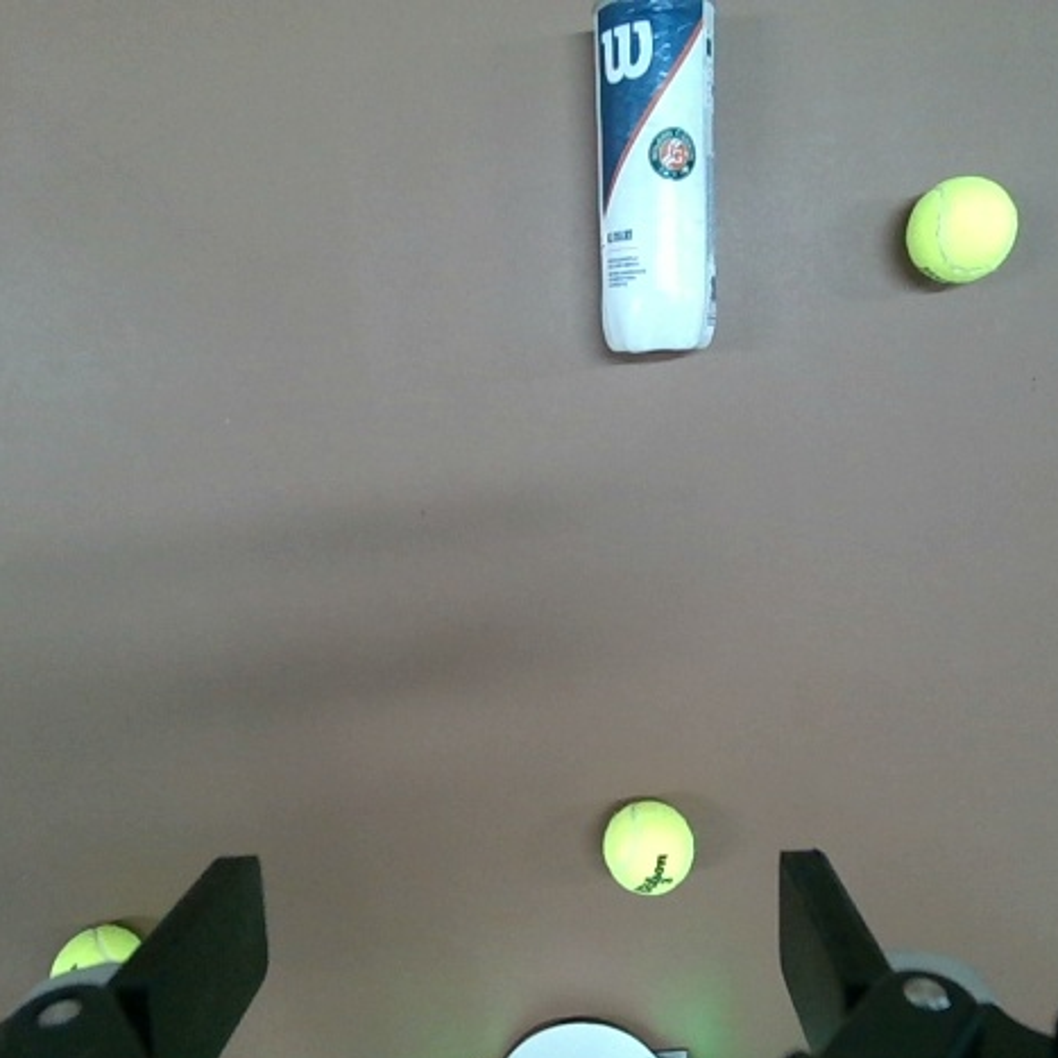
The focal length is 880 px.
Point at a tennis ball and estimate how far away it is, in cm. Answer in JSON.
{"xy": [966, 216], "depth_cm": 54.5}
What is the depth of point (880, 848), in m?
0.69
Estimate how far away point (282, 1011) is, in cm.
72.2
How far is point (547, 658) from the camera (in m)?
0.66
